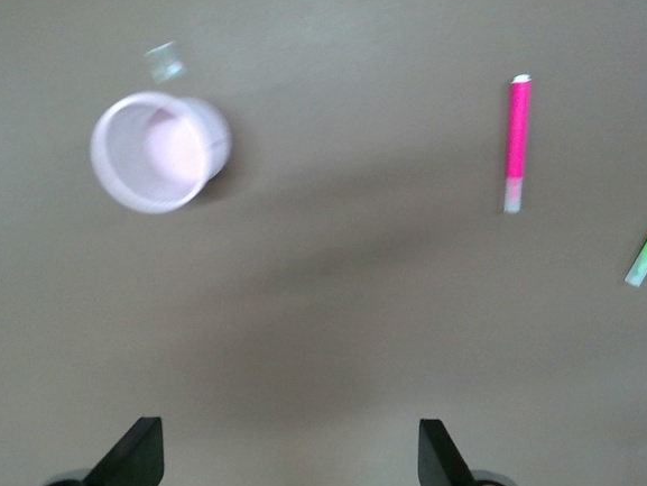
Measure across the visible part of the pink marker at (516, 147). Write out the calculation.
True size ~ 13.5 cm
Opposite edges: (512, 212), (521, 74)
Apparent size = sqrt((521 - 512)**2 + (212 - 74)**2) = 138 px
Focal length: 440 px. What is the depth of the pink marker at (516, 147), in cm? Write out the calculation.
Depth = focal length * true size / apparent size = 440 * 13.5 / 138 = 43.0 cm
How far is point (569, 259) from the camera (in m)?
0.48
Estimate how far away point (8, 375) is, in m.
0.53
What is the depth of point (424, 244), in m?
0.47
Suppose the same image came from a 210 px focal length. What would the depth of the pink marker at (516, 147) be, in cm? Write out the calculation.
Depth = focal length * true size / apparent size = 210 * 13.5 / 138 = 20.5 cm
